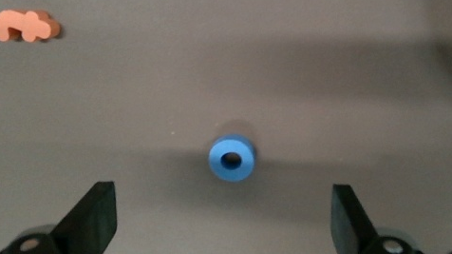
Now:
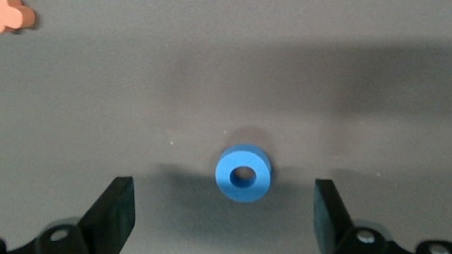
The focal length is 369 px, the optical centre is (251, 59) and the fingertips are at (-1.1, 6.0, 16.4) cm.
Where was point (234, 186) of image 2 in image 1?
[224, 168]
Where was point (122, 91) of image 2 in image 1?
[132, 89]
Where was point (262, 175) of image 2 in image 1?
[247, 159]
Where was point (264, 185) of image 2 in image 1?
[248, 167]
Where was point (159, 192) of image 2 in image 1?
[160, 174]
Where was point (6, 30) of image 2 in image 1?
[36, 40]
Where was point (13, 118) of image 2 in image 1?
[39, 111]
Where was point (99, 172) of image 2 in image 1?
[111, 157]
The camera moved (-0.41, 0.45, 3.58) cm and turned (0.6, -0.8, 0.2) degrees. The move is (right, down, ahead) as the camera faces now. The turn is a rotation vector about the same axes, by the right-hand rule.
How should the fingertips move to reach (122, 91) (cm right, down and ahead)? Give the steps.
Match in image 1: (132, 89)
Lens distortion: small
Corrected for the turn = (132, 89) rotated by (-0.6, 0.8, -0.2) degrees = (138, 93)
Shift in x = 138 − 122 = 16 px
Pixels from centre = 138 − 251 = -113 px
Depth = (focal length × move right − pixels from centre × move ahead) / shift = (369 × (-0.41) − (-113) × 3.58) / 16 = (-151.29 − (-404.54)) / 16 = 253.25 / 16 = 15.8 cm
Right of the camera = (x − centre x) × depth / focal length = (122 − 251) × 15.8 / 369 = -5.5 cm
Down from the camera = (y − centre y) × depth / focal length = (91 − 59) × 15.8 / 369 = 1.4 cm
Offset = (right, down, depth) − fingertips = (-5.5, 1.4, 15.8) − (-1.1, 6.0, 16.4) = (-4.4, -4.6, -0.6) cm
Between the fingers? no
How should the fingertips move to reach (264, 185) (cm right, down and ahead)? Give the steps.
Match in image 1: (248, 167)
Lens distortion: small
Corrected for the turn = (248, 167) rotated by (-0.6, 0.8, -0.2) degrees = (254, 171)
Shift in y = 171 − 185 = -14 px
Pixels from centre = 171 − 59 = 112 px
Depth = (focal length × move down − pixels from centre × move ahead) / shift = (369 × 0.45 − 112 × 3.58) / (-14) = (166.05 − 400.96) / (-14) = -234.91 / (-14) = 16.8 cm
Right of the camera = (x − centre x) × depth / focal length = (264 − 251) × 16.8 / 369 = 0.6 cm
Down from the camera = (y − centre y) × depth / focal length = (185 − 59) × 16.8 / 369 = 5.7 cm
Offset = (right, down, depth) − fingertips = (0.6, 5.7, 16.8) − (-1.1, 6.0, 16.4) = (1.7, -0.3, 0.4) cm
Between the fingers? yes
